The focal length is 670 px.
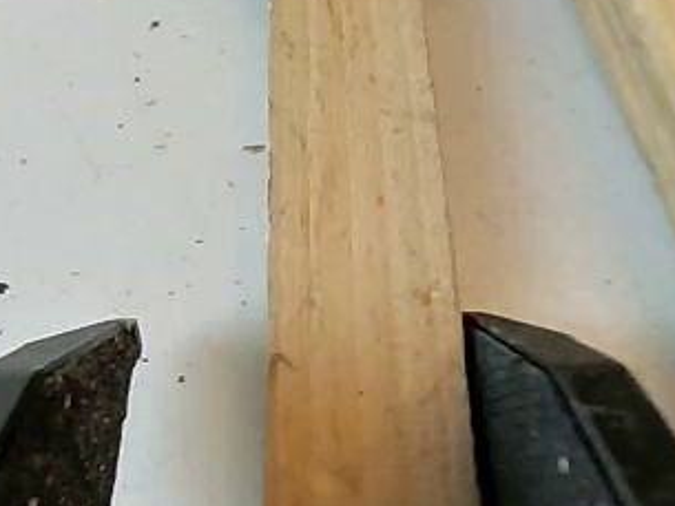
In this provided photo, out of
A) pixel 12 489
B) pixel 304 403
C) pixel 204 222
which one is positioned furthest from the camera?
pixel 204 222

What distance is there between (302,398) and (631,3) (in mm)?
85

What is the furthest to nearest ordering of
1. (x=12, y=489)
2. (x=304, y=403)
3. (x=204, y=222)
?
(x=204, y=222), (x=304, y=403), (x=12, y=489)

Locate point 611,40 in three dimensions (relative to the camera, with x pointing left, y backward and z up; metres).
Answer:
(-0.049, -0.129, 0.038)

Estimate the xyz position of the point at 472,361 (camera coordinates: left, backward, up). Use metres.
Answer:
(-0.018, -0.092, -0.015)

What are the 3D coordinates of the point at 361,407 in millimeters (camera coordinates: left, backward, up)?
(-3, -89, -21)

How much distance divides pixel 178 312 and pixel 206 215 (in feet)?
0.065

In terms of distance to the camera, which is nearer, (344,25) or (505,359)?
(505,359)

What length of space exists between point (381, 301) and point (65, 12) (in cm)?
10.3

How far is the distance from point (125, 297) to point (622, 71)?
0.321 feet

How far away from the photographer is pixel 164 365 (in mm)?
113

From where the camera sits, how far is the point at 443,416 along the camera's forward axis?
0.289 feet

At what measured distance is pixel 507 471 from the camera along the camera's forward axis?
0.081 meters

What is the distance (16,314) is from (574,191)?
0.104m

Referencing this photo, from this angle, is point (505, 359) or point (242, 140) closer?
point (505, 359)

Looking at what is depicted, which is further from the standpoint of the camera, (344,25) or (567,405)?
(344,25)

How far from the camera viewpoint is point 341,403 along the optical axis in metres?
0.090

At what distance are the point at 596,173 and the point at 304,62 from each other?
56 millimetres

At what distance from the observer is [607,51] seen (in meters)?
0.132

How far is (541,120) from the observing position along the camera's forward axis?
13.3 centimetres

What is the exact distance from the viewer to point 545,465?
0.072m

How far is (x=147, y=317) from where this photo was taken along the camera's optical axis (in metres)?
0.117

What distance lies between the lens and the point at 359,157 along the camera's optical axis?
111mm
